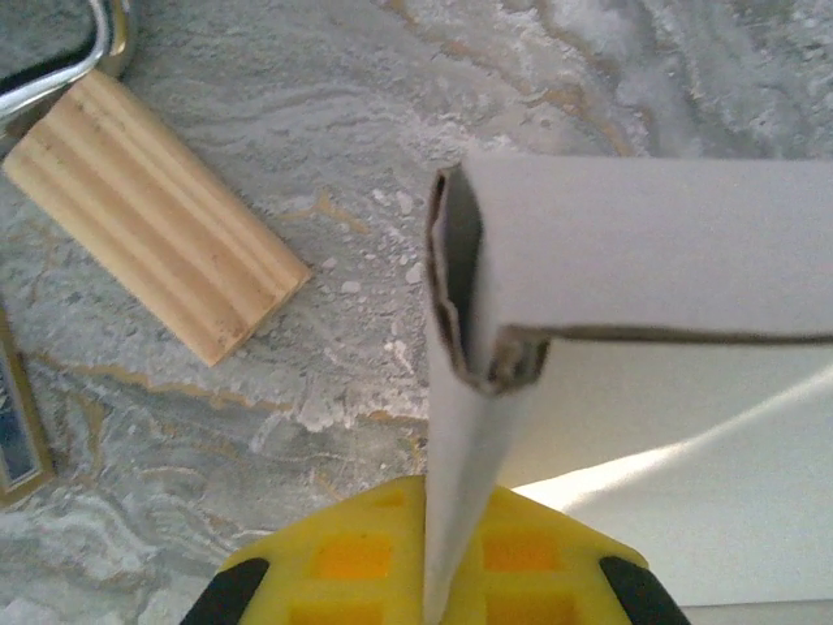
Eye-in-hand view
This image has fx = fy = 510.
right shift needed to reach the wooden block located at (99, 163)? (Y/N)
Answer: N.
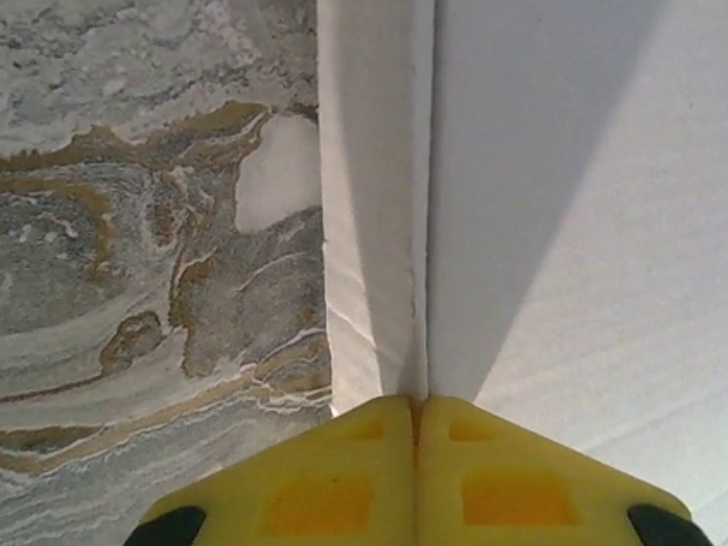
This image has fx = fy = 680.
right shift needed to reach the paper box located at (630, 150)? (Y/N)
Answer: Y.
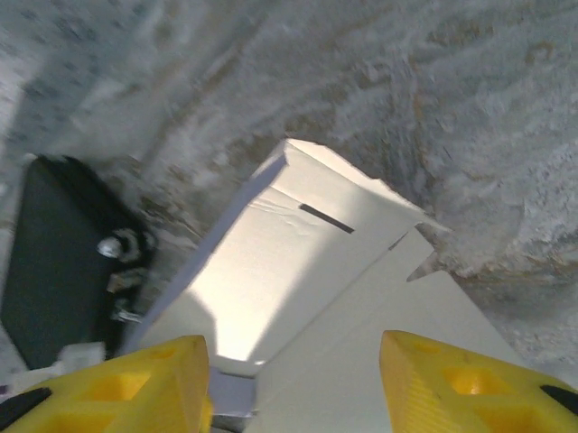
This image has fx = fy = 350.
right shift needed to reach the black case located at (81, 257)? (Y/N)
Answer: N.
